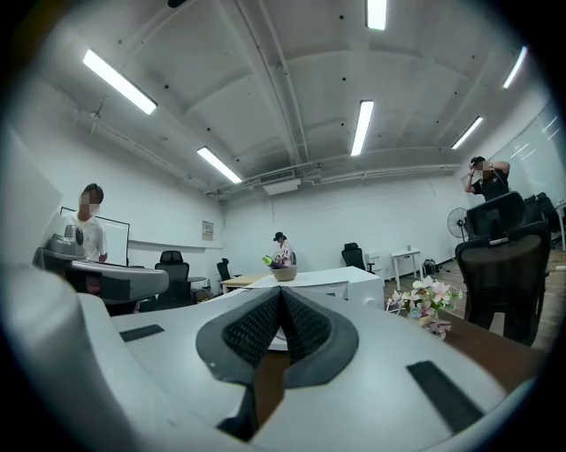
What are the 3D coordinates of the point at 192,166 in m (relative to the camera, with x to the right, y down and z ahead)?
(-2.204, -1.401, 2.711)

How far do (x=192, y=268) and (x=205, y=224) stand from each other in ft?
4.291

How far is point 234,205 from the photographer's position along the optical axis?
4.384m

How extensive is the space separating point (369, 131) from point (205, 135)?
3657 mm

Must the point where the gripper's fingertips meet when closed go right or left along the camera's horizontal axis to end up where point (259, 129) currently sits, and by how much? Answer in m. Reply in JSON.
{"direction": "left", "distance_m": 0.478}

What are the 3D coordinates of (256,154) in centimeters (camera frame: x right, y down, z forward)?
(-67.7, -169.7, 301.3)

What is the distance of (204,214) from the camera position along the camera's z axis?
141.91 inches

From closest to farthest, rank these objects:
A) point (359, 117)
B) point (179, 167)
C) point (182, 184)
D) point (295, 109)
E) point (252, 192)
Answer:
point (359, 117) < point (295, 109) < point (179, 167) < point (182, 184) < point (252, 192)

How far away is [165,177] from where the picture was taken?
7.926 ft

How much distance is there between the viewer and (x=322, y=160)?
266.7cm

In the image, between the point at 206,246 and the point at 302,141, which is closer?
the point at 302,141

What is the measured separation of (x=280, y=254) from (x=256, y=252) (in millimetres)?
1239

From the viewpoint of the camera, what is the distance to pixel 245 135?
240.8 centimetres

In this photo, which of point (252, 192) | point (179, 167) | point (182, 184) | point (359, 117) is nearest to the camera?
point (359, 117)

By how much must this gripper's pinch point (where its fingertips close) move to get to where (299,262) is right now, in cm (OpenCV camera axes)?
(41.9, 96.6, 334.8)

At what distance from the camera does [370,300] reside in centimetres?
32.6

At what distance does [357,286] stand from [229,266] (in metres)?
4.305

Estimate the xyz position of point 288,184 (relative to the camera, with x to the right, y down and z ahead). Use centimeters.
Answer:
(12.9, -103.2, 340.9)

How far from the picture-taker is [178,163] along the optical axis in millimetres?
2327

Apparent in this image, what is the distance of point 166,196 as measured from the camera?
2446mm

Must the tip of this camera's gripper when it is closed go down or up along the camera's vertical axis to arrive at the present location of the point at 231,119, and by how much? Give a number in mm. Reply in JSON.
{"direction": "up", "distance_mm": 1976}

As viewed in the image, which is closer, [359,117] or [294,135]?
[359,117]

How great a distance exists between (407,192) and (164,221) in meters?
6.131

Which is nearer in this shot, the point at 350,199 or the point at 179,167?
the point at 179,167

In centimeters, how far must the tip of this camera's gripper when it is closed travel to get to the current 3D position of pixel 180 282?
228.7

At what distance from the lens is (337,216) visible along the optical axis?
338.2 cm

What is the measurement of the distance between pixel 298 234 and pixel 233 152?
2637mm
